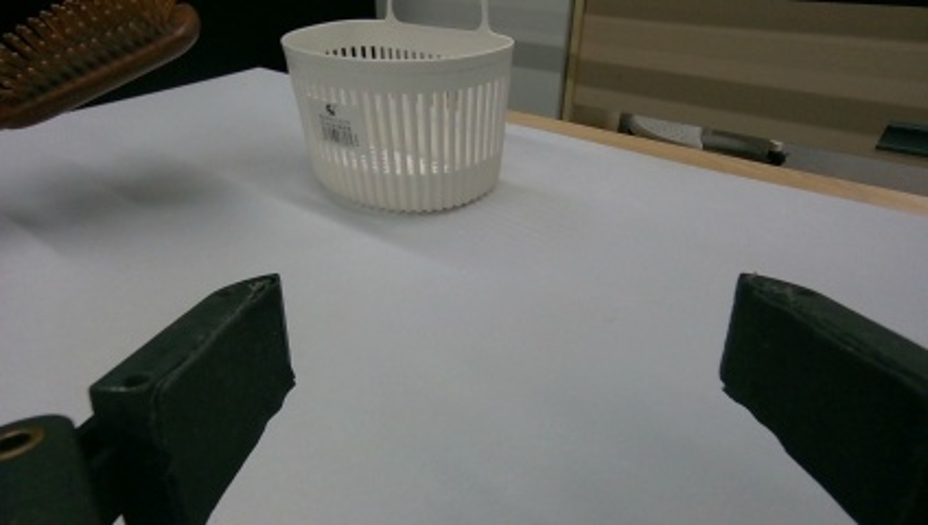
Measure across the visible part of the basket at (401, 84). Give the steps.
True span ≈ 13.7 cm
Opposite edges: (298, 106), (506, 106)
Span in pixels = 506 − 298 = 208 px
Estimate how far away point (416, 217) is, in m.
0.321
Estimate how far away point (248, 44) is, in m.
1.434
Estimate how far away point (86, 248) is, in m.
0.289
